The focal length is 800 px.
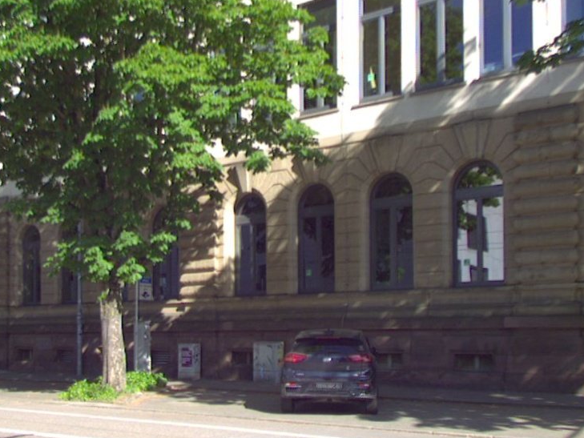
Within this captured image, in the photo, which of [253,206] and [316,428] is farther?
[253,206]

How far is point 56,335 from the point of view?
27115 mm

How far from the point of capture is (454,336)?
19.4m

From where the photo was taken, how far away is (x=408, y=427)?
12.7 meters

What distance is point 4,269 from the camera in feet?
95.2

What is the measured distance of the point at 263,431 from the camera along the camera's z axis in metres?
12.1

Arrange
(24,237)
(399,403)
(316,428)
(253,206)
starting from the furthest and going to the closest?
(24,237)
(253,206)
(399,403)
(316,428)

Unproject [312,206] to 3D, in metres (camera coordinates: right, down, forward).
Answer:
(0.50, -0.30, 22.63)

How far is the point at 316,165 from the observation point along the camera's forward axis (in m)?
19.0

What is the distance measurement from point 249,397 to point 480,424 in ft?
22.0

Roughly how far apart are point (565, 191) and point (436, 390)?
16.7ft

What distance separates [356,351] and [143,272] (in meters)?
6.04

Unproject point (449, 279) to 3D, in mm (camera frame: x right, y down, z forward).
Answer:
(3771, 1469, 19950)

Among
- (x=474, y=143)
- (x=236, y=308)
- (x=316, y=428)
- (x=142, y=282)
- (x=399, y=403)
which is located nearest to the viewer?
(x=316, y=428)

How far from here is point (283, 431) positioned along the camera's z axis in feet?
39.7

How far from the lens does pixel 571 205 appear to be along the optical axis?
18.4 meters

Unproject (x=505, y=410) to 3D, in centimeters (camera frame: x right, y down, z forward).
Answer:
(397, 351, 1529)

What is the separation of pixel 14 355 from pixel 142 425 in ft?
57.2

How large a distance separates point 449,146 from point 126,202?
315 inches

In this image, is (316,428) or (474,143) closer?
(316,428)

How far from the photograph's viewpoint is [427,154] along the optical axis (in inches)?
806

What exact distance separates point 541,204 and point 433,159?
2.89 m

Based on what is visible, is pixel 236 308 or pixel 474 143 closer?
pixel 474 143
